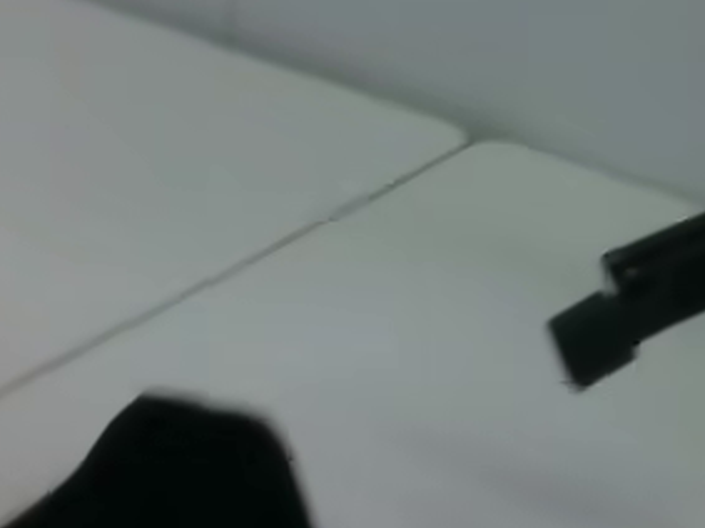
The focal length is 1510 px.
Depth of the spot at pixel (340,255) from the viewer? Tell me briefly.
Around 67.3 centimetres.
Which one is deeper in the image, the spot at pixel (584,337) or the spot at pixel (658,479)? Answer in a sentence.
The spot at pixel (658,479) is the farther one.
how far away is the spot at pixel (26,26) from the camera in this shot
Tell me briefly.
Estimated at 88.9 centimetres.
Can you tell how far the spot at pixel (115,227) is from the camera? Answer in a sentence.
Its depth is about 65.2 centimetres.
